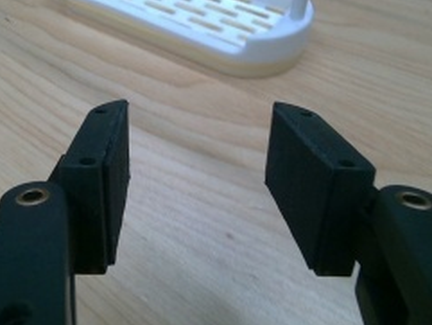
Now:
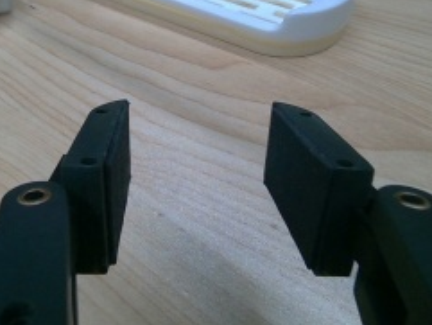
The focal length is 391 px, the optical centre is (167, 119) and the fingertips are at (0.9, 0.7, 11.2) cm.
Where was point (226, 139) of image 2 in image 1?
[189, 153]
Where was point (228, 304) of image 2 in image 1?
[183, 308]
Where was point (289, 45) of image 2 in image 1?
[251, 67]
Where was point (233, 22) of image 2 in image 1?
[200, 43]
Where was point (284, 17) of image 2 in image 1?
[246, 40]
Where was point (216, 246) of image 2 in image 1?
[174, 254]
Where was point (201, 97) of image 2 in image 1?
[167, 113]
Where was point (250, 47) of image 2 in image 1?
[214, 67]
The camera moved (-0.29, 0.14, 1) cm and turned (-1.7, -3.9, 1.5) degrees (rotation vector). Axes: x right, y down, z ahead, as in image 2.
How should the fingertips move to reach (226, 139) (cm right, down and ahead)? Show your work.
In image 1: (189, 153)
Lens distortion: small
With the camera's turn undone = (189, 153) rotated by (1.7, 3.9, -1.5) degrees = (217, 141)
Shift in x = 217 - 226 = -9 px, too small to triangulate
Estimated depth ≈ 16.2 cm
Right of the camera = (x - centre x) · depth / focal length = (226 - 167) · 16.2 / 391 = 2.4 cm
Down from the camera = (y - centre y) · depth / focal length = (139 - 119) · 16.2 / 391 = 0.8 cm
Offset = (right, down, depth) - fingertips = (2.4, 0.8, 16.2) - (0.9, 0.7, 11.2) = (1.5, 0.1, 5.0) cm
Between the fingers? no
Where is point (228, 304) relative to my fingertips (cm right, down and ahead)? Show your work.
In image 1: (183, 308)
Lens distortion: small
With the camera's turn undone = (183, 308) rotated by (1.7, 3.9, -1.5) degrees = (214, 294)
Shift in x = 214 - 228 = -14 px
Pixels from centre = 214 - 167 = 47 px
Depth = (focal length · move right - pixels from centre · move ahead) / shift = (391 · (-0.29) - 47 · 1) / (-14) = (-113.39 - 47) / (-14) = -160.39 / (-14) = 11.5 cm
Right of the camera = (x - centre x) · depth / focal length = (228 - 167) · 11.5 / 391 = 1.8 cm
Down from the camera = (y - centre y) · depth / focal length = (304 - 119) · 11.5 / 391 = 5.4 cm
Offset = (right, down, depth) - fingertips = (1.8, 5.4, 11.5) - (0.9, 0.7, 11.2) = (0.9, 4.7, 0.3) cm
Between the fingers? no
